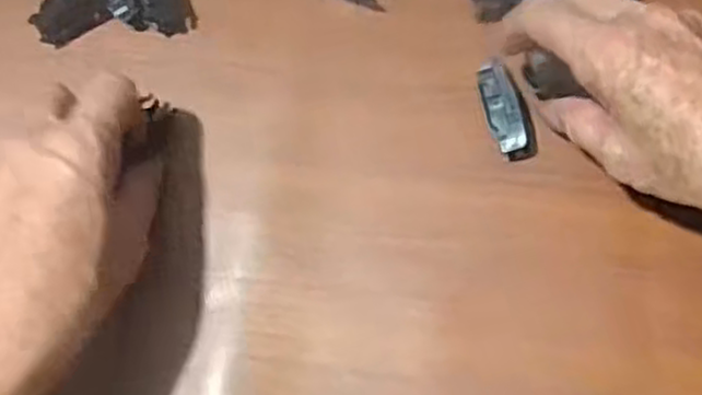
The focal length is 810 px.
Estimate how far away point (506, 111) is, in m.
0.380
